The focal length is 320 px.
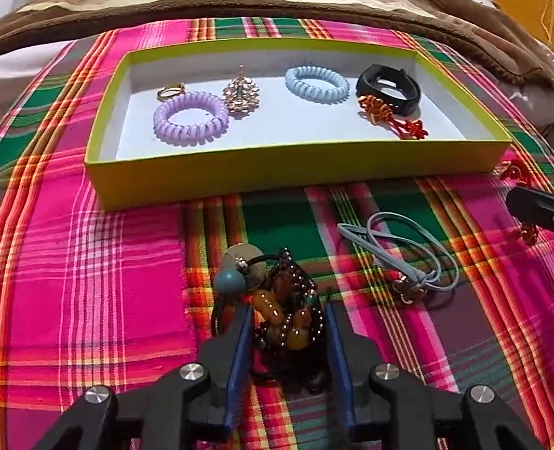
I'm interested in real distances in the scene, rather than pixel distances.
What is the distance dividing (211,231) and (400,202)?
0.363ft

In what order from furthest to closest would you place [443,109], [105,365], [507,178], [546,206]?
1. [443,109]
2. [507,178]
3. [546,206]
4. [105,365]

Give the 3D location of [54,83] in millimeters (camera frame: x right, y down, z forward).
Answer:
(-227, -143, 243)

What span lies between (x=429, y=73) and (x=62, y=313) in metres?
0.34

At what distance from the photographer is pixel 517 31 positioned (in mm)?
660

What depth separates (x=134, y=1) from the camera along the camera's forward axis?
590mm

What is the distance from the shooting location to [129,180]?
142 mm

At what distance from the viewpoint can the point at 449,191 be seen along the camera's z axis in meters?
0.19

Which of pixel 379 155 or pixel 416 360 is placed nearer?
pixel 416 360

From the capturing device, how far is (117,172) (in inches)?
5.37

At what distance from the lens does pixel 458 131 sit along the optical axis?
24.1 centimetres

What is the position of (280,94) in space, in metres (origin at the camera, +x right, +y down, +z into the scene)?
(0.002, -0.102, 0.236)

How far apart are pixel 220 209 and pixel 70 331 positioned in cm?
9.7

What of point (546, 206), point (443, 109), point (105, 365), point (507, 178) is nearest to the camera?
point (105, 365)

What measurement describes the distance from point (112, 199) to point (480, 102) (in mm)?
369

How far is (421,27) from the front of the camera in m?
0.50

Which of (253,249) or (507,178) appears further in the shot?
(507,178)

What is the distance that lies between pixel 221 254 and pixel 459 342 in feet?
0.40

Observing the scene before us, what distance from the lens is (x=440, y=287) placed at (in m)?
0.14

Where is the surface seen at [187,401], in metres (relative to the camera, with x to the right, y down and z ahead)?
(-0.020, 0.039, 0.062)

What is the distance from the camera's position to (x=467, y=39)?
523 millimetres

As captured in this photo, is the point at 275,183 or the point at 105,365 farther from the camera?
the point at 275,183

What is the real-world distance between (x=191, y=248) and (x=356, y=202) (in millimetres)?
94
